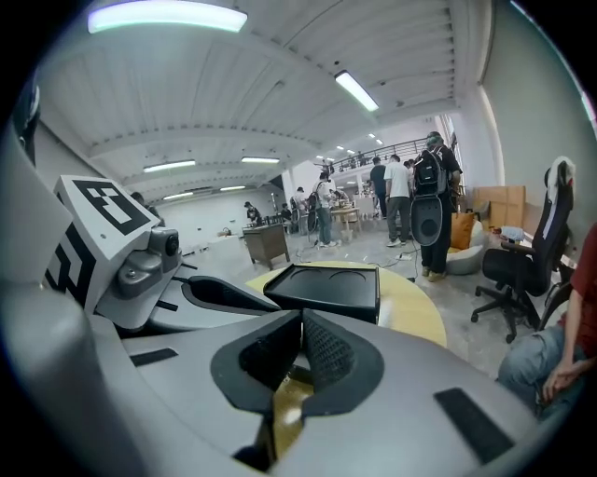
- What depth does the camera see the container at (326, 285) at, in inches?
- Approximately 12.4 in.
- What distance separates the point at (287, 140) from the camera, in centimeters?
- Approximately 328.8 cm.
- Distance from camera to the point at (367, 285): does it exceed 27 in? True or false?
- False.
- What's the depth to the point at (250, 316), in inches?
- Approximately 4.4 in.
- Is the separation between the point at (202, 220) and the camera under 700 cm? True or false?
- True.
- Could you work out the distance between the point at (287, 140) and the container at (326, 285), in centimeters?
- Approximately 415.3 cm.
